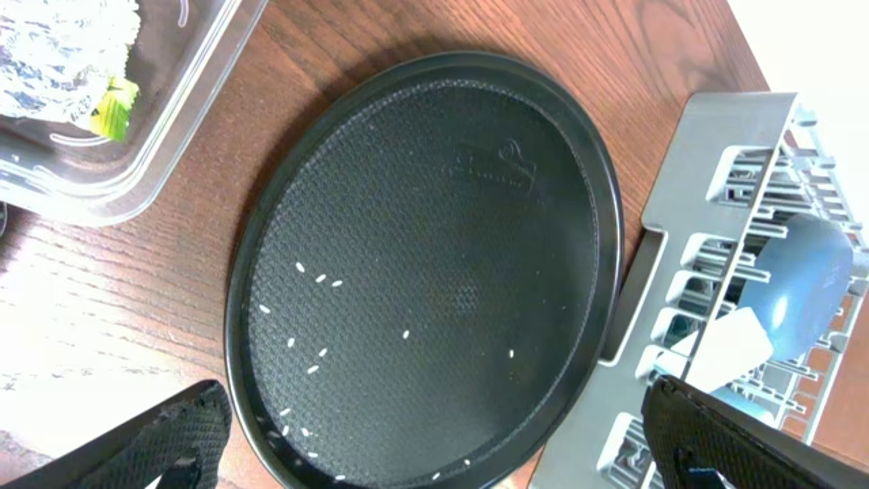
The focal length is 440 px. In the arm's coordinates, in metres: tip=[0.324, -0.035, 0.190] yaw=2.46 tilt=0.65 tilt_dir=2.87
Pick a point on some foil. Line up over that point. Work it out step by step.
Foil: at (61, 49)
Going straight down, the gripper lands at: (242, 244)
Error right in the picture ≈ -0.066 m
Error up in the picture ≈ 0.094 m
Picture right, in the arm's axes = (cos(yaw), sin(yaw)) = (cos(2.46), sin(2.46)) = (-0.777, 0.630)
Picture up, in the arm's axes = (-sin(yaw), cos(yaw)) = (-0.630, -0.777)
Move = error right × picture right + error up × picture up = -0.066 × (-0.777, 0.630) + 0.094 × (-0.630, -0.777) = (-0.008, -0.115) m
Target = tip + move = (0.324, -0.035) + (-0.008, -0.115) = (0.316, -0.150) m
Length of the move = √((-0.008)² + (-0.115)²) = 0.115 m
Lined up before the move (within 0.02 m)? 0.115 ≥ 0.02, so no
